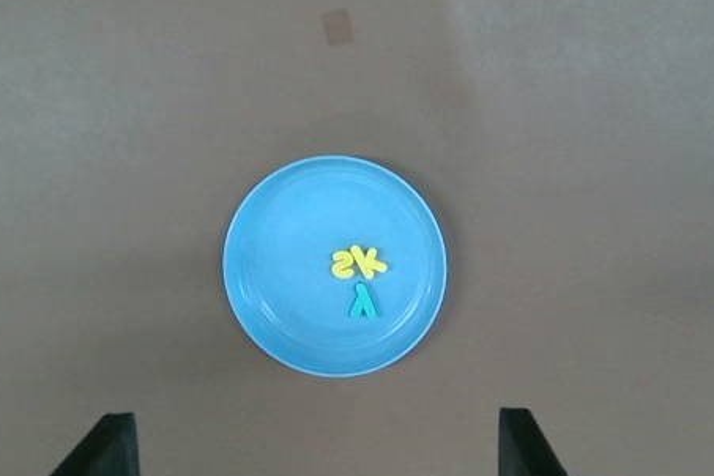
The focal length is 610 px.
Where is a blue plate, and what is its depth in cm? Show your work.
Location: (334, 248)
Edge pixels: (224, 266), (446, 266)
Apparent span = 446 − 224 = 222 px
True span ≈ 19.7 cm
Depth = focal length × true span ÷ apparent span = 610 × 19.7 ÷ 222 = 54.1 cm
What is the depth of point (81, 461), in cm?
12.5
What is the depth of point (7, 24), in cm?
56.2
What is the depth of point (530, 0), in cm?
52.4
